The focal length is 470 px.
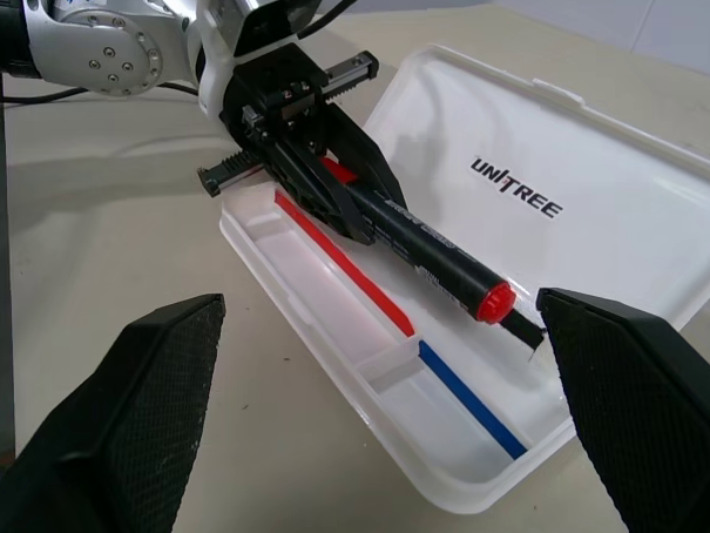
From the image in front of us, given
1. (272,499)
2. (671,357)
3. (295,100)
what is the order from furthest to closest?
1. (295,100)
2. (272,499)
3. (671,357)

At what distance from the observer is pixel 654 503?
2.56 inches

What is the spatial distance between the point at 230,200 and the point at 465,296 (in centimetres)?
14.3

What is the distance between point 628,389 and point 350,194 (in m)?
0.173

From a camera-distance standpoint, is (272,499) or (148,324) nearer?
(148,324)

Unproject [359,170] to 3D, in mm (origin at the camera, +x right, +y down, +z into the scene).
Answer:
(2, -50, 243)

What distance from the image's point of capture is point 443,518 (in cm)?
15.3

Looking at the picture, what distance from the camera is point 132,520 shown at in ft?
0.194

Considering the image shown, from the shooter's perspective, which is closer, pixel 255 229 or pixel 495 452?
pixel 495 452

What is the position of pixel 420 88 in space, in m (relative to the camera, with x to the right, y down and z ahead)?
(0.043, -0.117, 0.305)

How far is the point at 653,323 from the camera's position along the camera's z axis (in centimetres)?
7.3

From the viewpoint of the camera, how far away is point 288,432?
0.570 feet

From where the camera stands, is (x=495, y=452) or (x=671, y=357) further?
(x=495, y=452)

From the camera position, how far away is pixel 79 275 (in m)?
0.236

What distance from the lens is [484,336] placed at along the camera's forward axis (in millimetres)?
222

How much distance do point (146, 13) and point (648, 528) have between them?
0.928ft

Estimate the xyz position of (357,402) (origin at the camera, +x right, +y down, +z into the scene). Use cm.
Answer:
(0.1, 5.3, 17.9)

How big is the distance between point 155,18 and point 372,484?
0.806 feet

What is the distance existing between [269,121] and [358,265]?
0.086 m

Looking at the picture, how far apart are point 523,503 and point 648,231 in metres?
0.131

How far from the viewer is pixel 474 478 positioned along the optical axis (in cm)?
16.9

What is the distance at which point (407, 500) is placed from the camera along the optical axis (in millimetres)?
157

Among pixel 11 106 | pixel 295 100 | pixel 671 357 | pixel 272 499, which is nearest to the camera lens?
pixel 671 357
